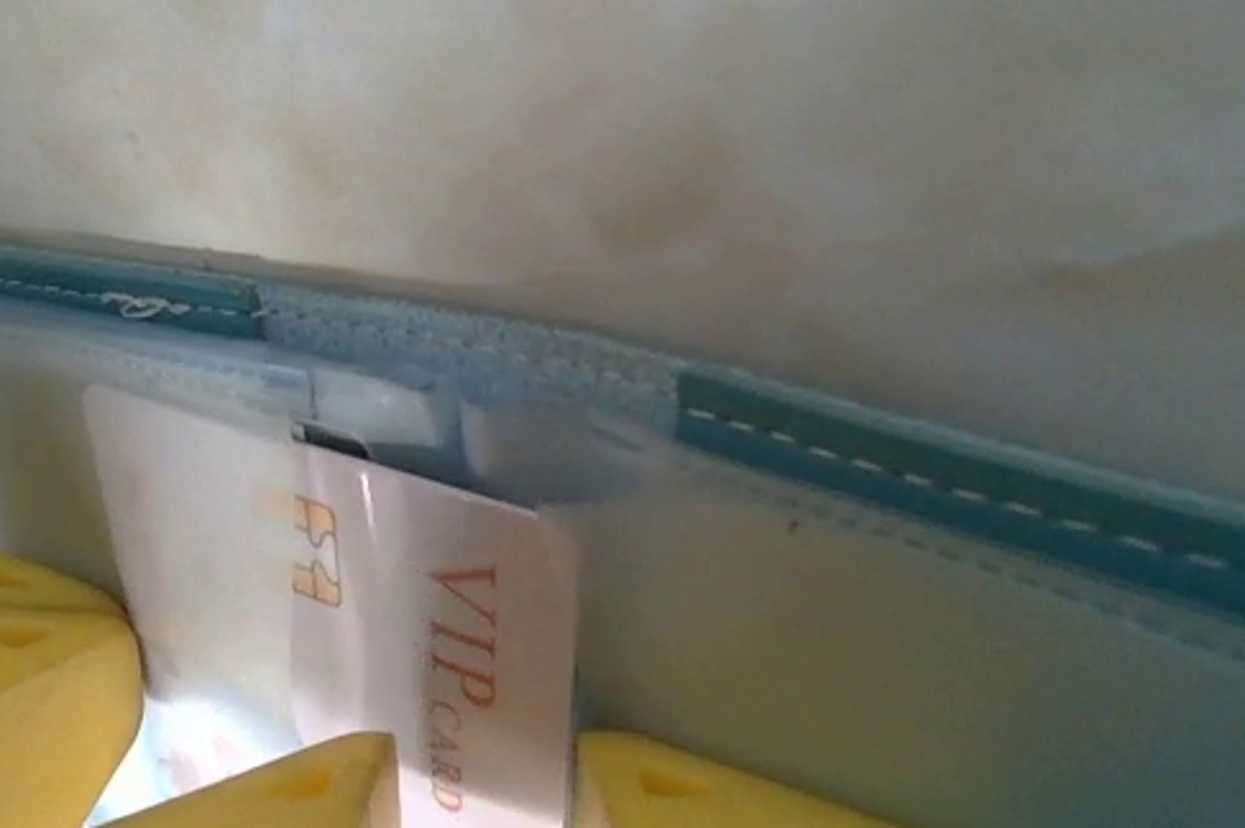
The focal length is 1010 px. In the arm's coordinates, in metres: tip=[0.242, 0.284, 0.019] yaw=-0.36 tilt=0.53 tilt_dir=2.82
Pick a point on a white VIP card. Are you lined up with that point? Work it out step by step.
White VIP card: at (415, 612)
Going straight down, the gripper lands at: (492, 772)
Gap right in the picture ≈ -0.008 m
Gap up in the picture ≈ 0.015 m
Picture right, in the arm's axes = (cos(yaw), sin(yaw)) = (cos(-0.36), sin(-0.36)) = (0.936, -0.352)
Picture up, in the arm's axes = (-sin(yaw), cos(yaw)) = (0.352, 0.936)
Move = gap right × picture right + gap up × picture up = -0.008 × (0.936, -0.352) + 0.015 × (0.352, 0.936) = (-0.002, 0.017) m
Target = tip + move = (0.242, 0.284) + (-0.002, 0.017) = (0.240, 0.301) m
Distance to move = √((-0.002)² + 0.017²) = 0.017 m
Lined up (within 0.02 m)? 0.017 < 0.02, so yes
